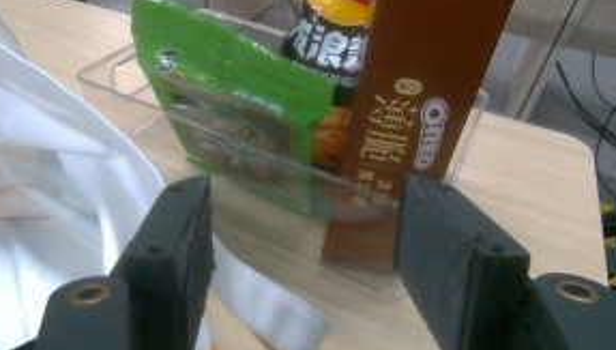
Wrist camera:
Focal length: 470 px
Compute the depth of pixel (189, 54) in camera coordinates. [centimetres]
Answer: The camera is 23.4 centimetres from pixel (189, 54).
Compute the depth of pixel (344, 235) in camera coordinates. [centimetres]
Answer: The camera is 29.2 centimetres from pixel (344, 235).
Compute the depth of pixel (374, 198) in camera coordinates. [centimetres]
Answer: The camera is 25.6 centimetres from pixel (374, 198).
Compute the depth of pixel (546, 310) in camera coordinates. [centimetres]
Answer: The camera is 6.5 centimetres from pixel (546, 310).
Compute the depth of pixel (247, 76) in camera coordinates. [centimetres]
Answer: The camera is 22.5 centimetres from pixel (247, 76).
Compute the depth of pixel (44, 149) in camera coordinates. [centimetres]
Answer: The camera is 27.3 centimetres from pixel (44, 149).
